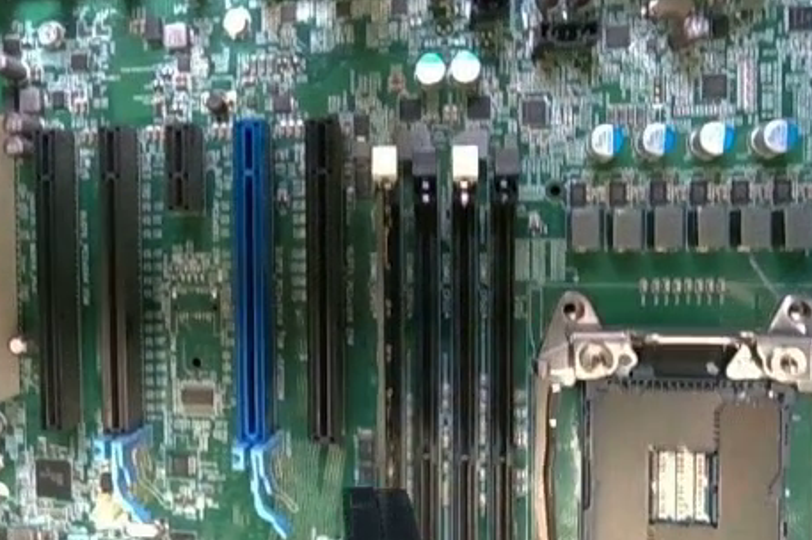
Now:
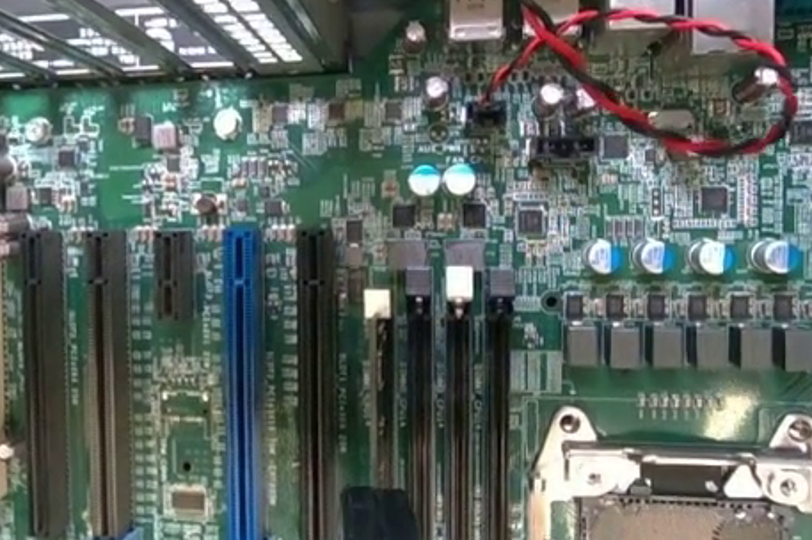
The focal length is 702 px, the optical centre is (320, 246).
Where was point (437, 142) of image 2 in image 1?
[443, 36]
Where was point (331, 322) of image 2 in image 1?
[339, 212]
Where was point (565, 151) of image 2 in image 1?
[569, 37]
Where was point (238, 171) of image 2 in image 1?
[248, 69]
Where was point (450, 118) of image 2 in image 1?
[455, 12]
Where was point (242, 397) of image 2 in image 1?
[251, 289]
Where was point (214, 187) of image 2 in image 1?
[223, 85]
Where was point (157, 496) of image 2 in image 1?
[166, 393]
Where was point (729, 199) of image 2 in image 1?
[729, 86]
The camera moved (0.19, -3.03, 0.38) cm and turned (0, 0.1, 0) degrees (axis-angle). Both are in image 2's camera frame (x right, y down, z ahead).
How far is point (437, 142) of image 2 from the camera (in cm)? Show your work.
Match in image 1: (443, 36)
Lens distortion: small
With the camera's turn undone = (443, 36) rotated by (0, -0.1, 0) degrees = (442, 36)
Disparity in y = 36 - 142 = -106 px
Pixels from centre = 36 - 246 = -210 px
Depth = (focal length * move down - pixels from centre * move ahead) / disparity = (702 * (-3.03) - (-210) * 0.38) / (-106) = (-2127.06 - (-79.8)) / (-106) = -2047.26 / (-106) = 19.3 cm
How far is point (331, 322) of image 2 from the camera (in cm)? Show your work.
Match in image 1: (339, 212)
Lens distortion: small
With the camera's turn undone = (339, 212) rotated by (0, -0.1, 0) degrees = (338, 212)
Disparity in y = 212 - 322 = -110 px
Pixels from centre = 212 - 246 = -34 px
Depth = (focal length * move down - pixels from centre * move ahead) / disparity = (702 * (-3.03) - (-34) * 0.38) / (-110) = (-2127.06 - (-12.92)) / (-110) = -2114.14 / (-110) = 19.2 cm
